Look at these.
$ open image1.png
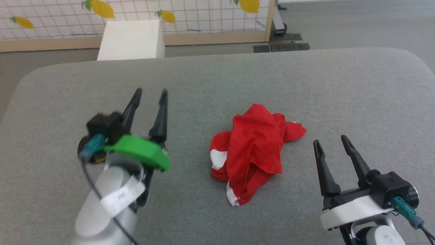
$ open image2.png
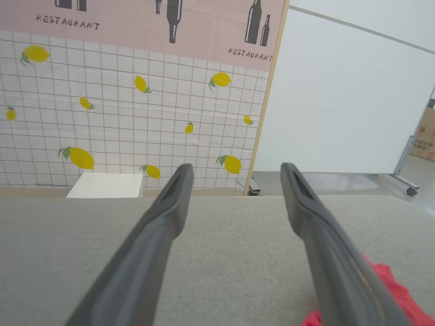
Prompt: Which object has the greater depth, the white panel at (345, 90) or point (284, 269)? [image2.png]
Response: the white panel at (345, 90)

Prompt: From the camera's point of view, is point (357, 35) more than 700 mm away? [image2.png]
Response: yes

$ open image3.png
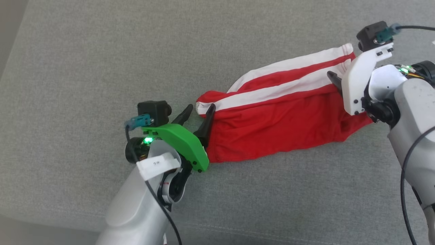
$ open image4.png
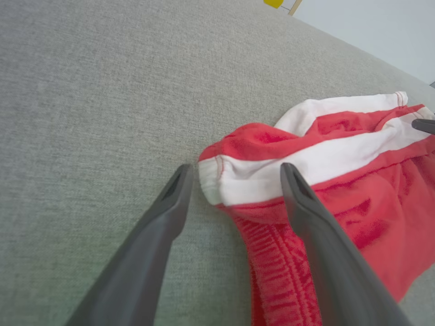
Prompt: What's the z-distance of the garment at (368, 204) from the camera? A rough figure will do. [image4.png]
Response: roughly 146 mm

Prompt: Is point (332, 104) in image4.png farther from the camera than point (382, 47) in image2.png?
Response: no

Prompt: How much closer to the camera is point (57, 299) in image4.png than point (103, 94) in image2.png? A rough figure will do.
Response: 653 mm

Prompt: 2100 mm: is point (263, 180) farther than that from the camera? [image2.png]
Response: no

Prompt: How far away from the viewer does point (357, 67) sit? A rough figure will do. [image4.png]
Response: roughly 284 mm

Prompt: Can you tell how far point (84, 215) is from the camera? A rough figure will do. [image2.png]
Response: roughly 356 mm

